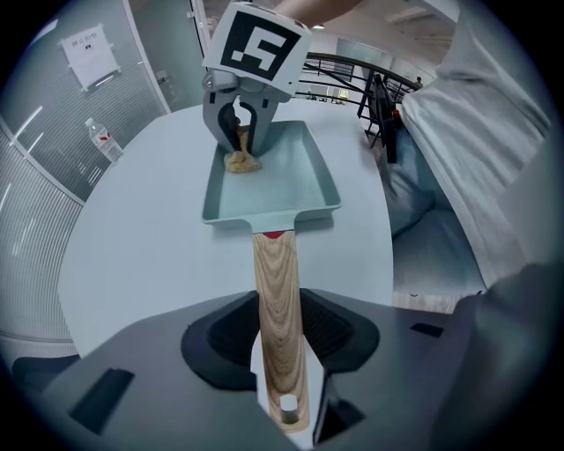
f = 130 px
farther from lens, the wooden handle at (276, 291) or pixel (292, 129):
Pixel (292, 129)
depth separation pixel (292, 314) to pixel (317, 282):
45 millimetres
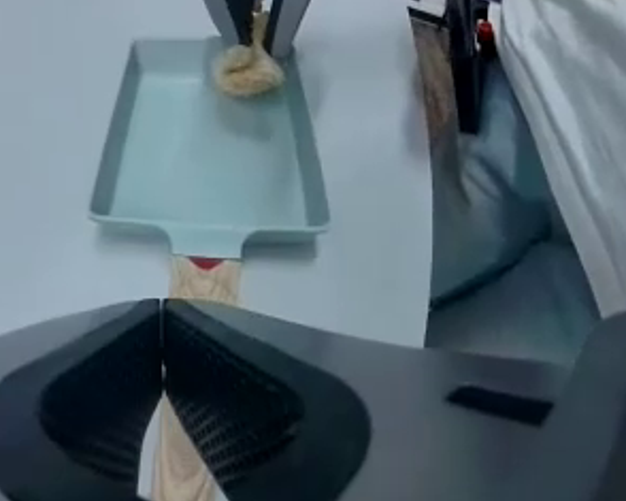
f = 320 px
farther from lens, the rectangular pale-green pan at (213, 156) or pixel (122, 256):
The rectangular pale-green pan at (213, 156)
